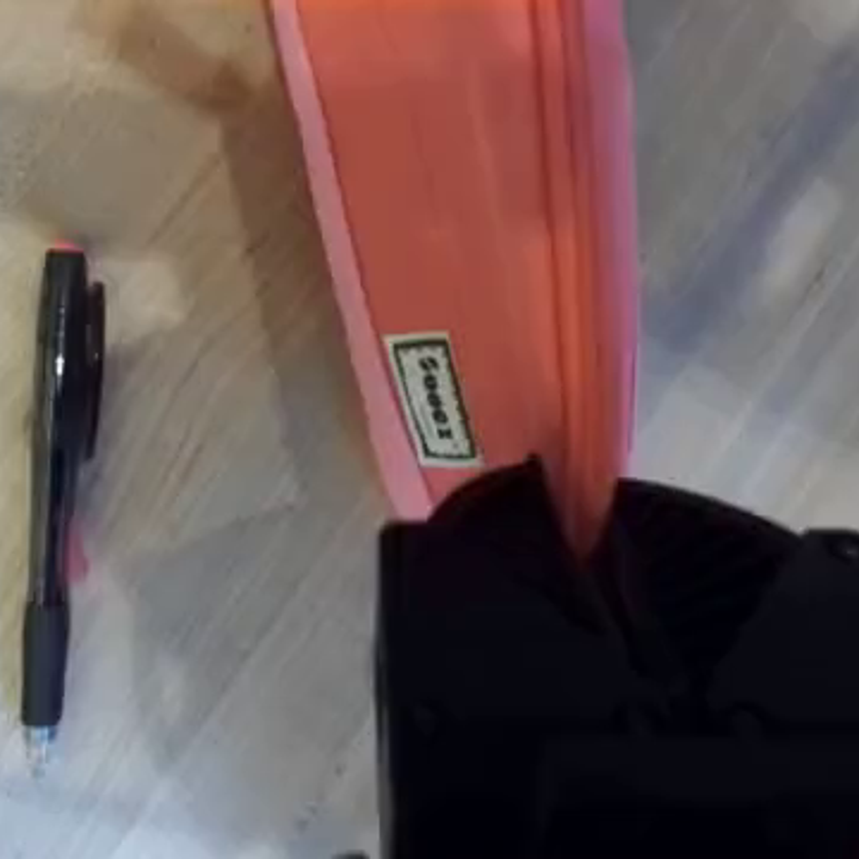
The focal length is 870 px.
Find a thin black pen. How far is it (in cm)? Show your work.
Position in the image: (58, 514)
Edge pixels: (51, 741), (75, 248)
Size in the image = sqrt((75 - 51)**2 + (741 - 248)**2) = 494 px
True size ~ 13.5 cm
Depth = focal length * true size / size in the image = 870 * 13.5 / 494 = 23.8 cm
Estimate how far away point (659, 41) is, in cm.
26.9
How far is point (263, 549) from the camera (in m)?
0.26
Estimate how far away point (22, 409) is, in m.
0.23
